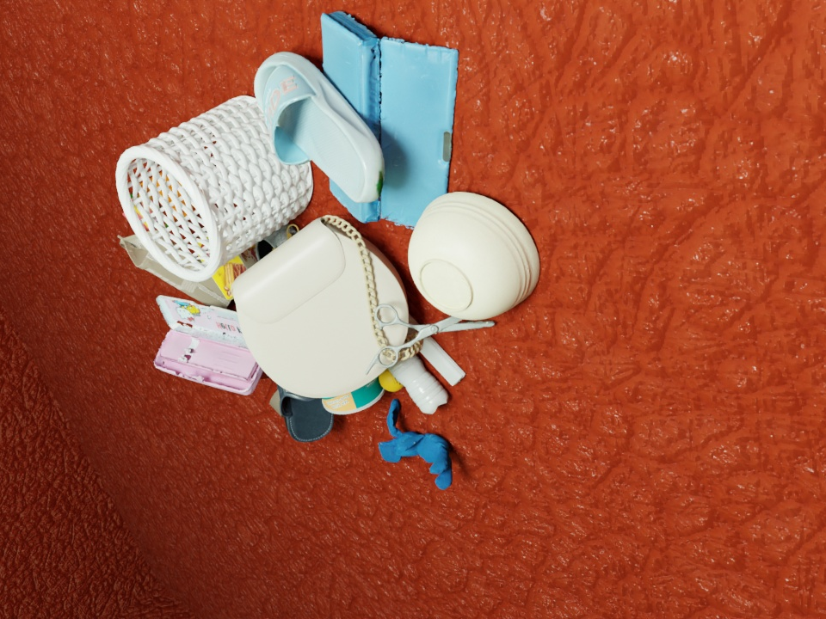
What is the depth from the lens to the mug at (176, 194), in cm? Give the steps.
Edge pixels: (146, 175), (205, 226)
Actual size across the view ≈ 12.4 cm
Size in the image = sqrt((205 - 146)^2 + (226 - 175)^2) = 78 px
Focal length ≈ 790 px
Distance = focal length * actual size / size in the image = 790 * 12.4 / 78 = 125.6 cm
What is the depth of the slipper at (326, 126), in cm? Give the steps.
Edge pixels: (260, 65), (376, 200)
Actual size across the view ≈ 19.9 cm
Size in the image = sqrt((376 - 260)^2 + (200 - 65)^2) = 178 px
Distance = focal length * actual size / size in the image = 790 * 19.9 / 178 = 88.3 cm
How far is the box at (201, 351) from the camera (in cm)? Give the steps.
Edge pixels: (159, 347), (262, 374)
Actual size across the view ≈ 16.8 cm
Size in the image = sqrt((262 - 159)^2 + (374 - 347)^2) = 106 px
Distance = focal length * actual size / size in the image = 790 * 16.8 / 106 = 125.2 cm
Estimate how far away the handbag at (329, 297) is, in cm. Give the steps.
Edge pixels: (258, 363), (391, 264)
Actual size across the view ≈ 21.3 cm
Size in the image = sqrt((391 - 258)^2 + (363 - 264)^2) = 166 px
Distance = focal length * actual size / size in the image = 790 * 21.3 / 166 = 101.4 cm
